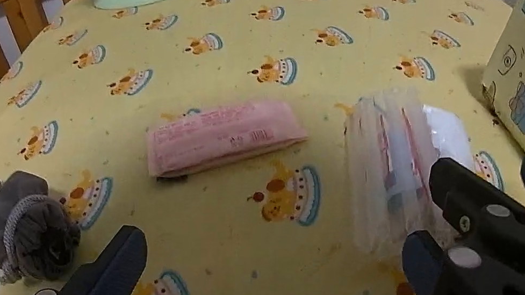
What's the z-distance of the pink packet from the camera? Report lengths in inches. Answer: 7.3 in
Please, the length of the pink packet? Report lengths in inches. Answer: 3.6 in
